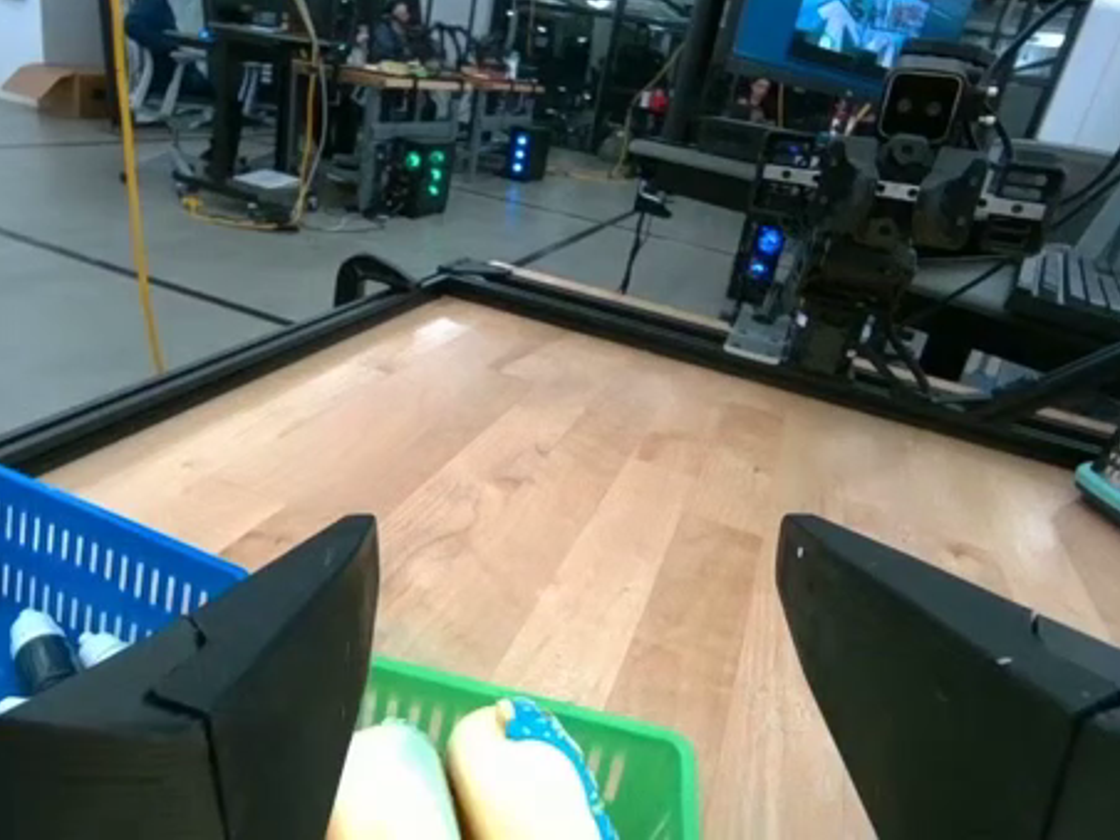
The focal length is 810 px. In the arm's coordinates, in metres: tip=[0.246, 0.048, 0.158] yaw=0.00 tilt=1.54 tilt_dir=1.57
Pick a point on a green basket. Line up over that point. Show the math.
Green basket: pixel (640, 754)
Going straight down, the gripper lands: below the picture
Gap right in the picture ≈ 0.051 m
Gap up in the picture ≈ 0.089 m
Picture right, in the arm's axes = (cos(yaw), sin(yaw)) = (cos(0.00), sin(0.00)) = (1.000, 0.000)
Picture up, in the arm's axes = (-sin(yaw), cos(yaw)) = (0.000, 1.000)
Move = gap right * picture right + gap up * picture up = 0.051 * (1.000, 0.000) + 0.089 * (0.000, 1.000) = (0.051, 0.089) m
Target = tip + move = (0.246, 0.048) + (0.051, 0.089) = (0.297, 0.137) m
Length of the move = sqrt(0.051^2 + 0.089^2) = 0.103 m
Lined up before moving (within 0.02 m)? 0.103 >= 0.02, so no
